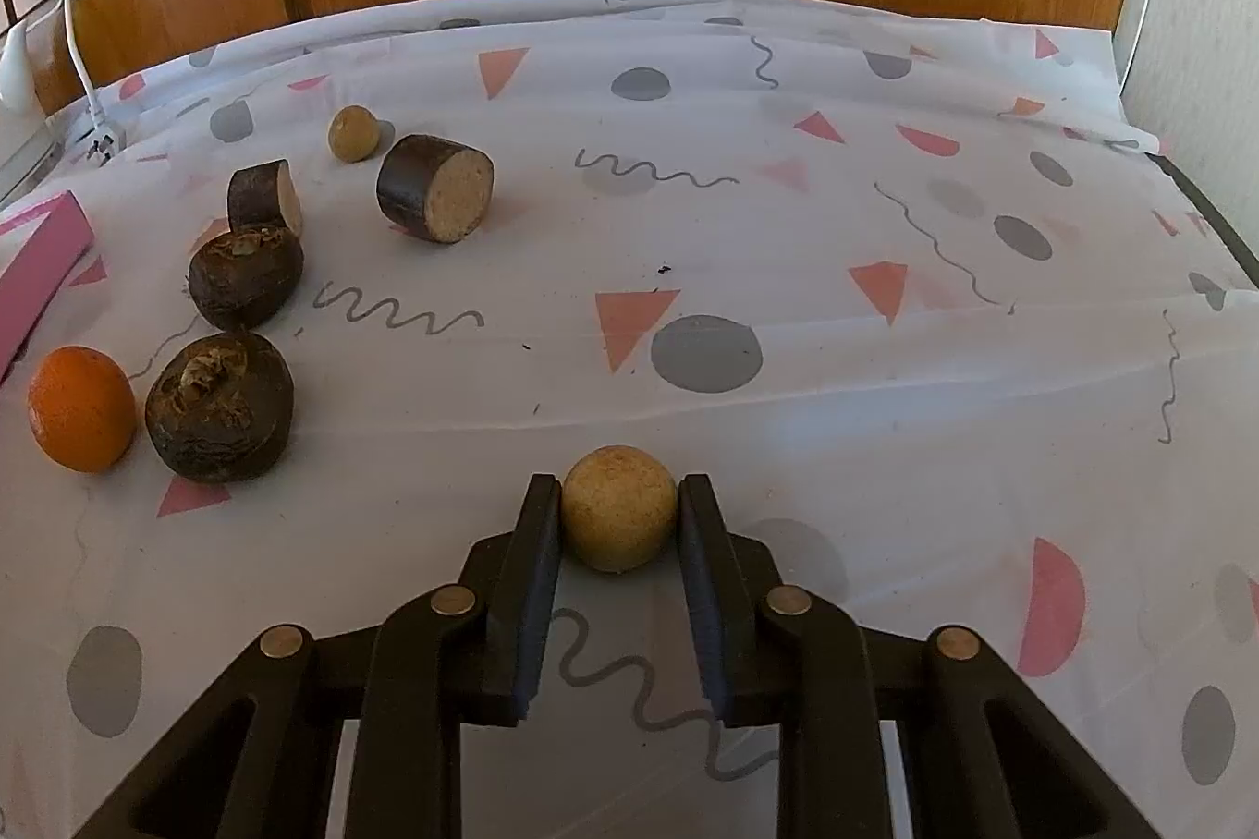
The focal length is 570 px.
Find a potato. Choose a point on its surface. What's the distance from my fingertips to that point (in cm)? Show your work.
Where the fingertips would meet: at (624, 496), depth ≈ 12.9 cm
Potato: at (617, 503), depth ≈ 10.5 cm
Forward = object depth - fingertip depth = 10.5 - 12.9 = -2.4 cm
Right of the fingertips ≈ -0.1 cm
Down from the fingertips ≈ -0.6 cm
Straight-line distance = √(forward² + right² + down²) = √((-2.4)² + (-0.1)² + (-0.6)²) = 2.5 cm
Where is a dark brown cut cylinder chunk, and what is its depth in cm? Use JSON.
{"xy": [433, 189], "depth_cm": 17.1}
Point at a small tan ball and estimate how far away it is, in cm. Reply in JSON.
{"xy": [355, 127], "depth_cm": 22.7}
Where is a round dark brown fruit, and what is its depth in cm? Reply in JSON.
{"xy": [216, 411], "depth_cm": 11.4}
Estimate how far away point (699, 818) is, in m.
0.07
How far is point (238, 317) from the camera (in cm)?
15.6
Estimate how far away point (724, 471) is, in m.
0.13
